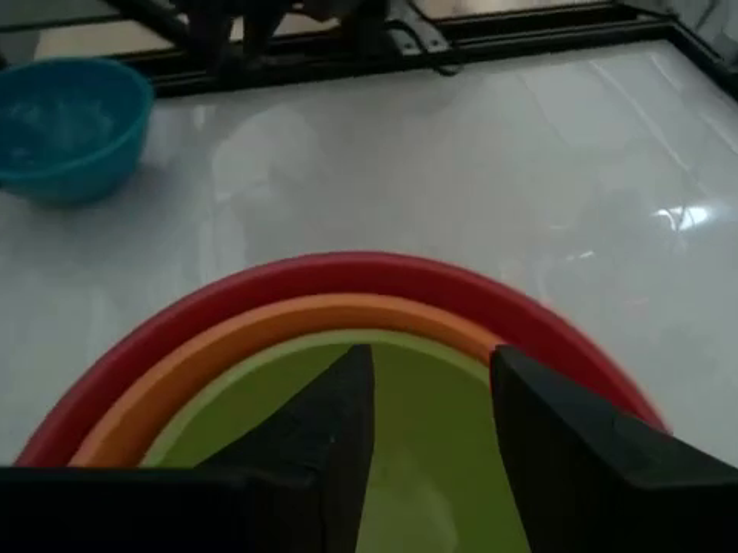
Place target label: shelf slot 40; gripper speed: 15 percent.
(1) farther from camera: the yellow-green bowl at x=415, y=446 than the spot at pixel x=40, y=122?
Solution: no
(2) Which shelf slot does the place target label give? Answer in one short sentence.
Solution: The place target is shelf slot 40.
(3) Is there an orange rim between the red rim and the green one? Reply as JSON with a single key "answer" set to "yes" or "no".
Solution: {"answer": "yes"}
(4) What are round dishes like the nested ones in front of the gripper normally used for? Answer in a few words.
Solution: Holding or serving food.
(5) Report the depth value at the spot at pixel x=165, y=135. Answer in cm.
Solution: 47.4 cm
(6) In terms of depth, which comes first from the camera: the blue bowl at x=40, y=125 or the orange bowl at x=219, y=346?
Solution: the orange bowl
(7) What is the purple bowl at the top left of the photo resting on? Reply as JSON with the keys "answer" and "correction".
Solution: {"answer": "a pale, glossy surface", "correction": "The bowl at the top left is blue, not purple."}
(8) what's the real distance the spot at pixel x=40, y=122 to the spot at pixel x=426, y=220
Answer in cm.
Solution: 34.4 cm
